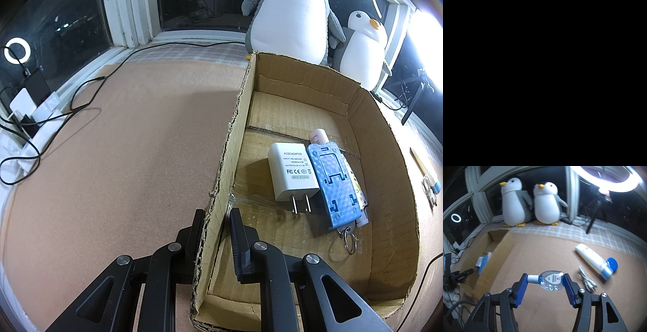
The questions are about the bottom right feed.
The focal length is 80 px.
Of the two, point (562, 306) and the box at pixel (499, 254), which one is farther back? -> box at pixel (499, 254)
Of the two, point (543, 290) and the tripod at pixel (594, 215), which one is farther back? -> tripod at pixel (594, 215)
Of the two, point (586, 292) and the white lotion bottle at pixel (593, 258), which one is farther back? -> white lotion bottle at pixel (593, 258)
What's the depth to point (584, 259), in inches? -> 8.6
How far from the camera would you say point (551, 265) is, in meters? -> 0.228
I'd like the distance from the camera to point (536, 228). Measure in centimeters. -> 35.7
